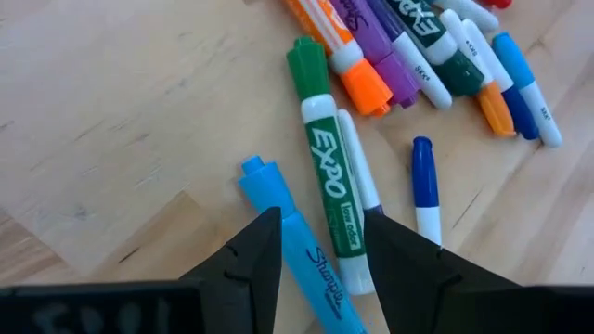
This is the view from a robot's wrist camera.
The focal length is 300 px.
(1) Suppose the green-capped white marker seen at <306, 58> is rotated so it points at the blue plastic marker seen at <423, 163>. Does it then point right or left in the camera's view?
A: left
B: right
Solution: B: right
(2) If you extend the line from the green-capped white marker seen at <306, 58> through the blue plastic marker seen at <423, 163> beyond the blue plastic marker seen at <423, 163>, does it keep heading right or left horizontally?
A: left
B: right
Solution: B: right
